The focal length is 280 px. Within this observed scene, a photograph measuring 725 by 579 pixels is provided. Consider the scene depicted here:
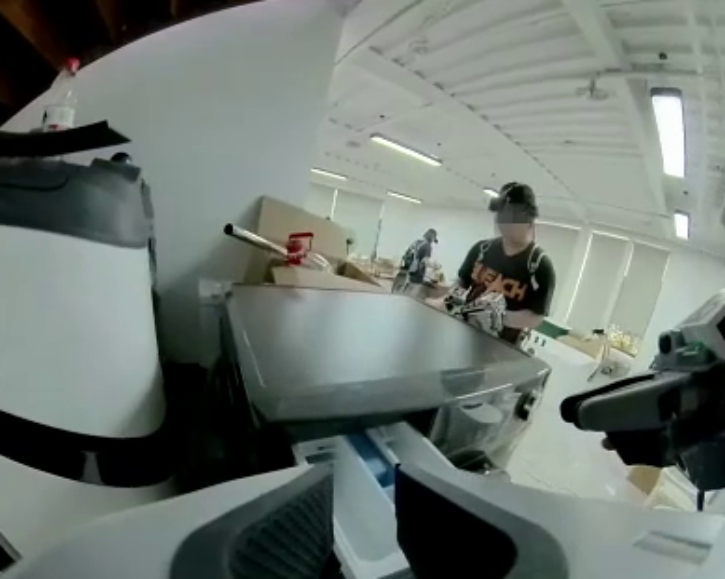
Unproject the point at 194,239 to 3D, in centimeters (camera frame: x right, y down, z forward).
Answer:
(-89.6, -28.8, 138.5)

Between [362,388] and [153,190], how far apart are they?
4.903 ft

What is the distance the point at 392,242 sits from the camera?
6.530m

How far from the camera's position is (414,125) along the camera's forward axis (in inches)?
141.39

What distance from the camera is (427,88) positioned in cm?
251.6

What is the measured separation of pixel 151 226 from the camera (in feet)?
3.294

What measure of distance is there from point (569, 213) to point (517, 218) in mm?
5356

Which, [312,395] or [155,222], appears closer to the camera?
[312,395]

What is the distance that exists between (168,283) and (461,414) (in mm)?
1576

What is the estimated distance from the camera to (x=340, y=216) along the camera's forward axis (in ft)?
19.479

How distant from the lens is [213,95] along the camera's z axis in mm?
1206

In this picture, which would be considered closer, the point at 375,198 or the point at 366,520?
the point at 366,520

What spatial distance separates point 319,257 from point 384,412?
945 mm

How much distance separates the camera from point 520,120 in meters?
2.673

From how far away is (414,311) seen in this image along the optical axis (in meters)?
0.757

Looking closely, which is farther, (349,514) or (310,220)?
(310,220)

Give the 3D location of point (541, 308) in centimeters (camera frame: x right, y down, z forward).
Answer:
(89.6, 7.5, 126.9)
